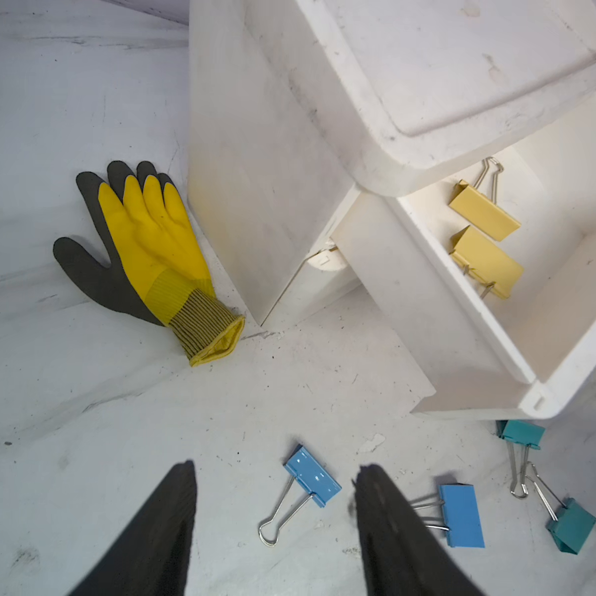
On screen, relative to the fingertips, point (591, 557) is lower.
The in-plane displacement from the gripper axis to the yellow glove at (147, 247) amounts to 137 mm to the left and 27 mm down.
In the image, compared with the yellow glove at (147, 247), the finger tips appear lower.
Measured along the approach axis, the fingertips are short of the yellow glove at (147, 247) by 262 mm.
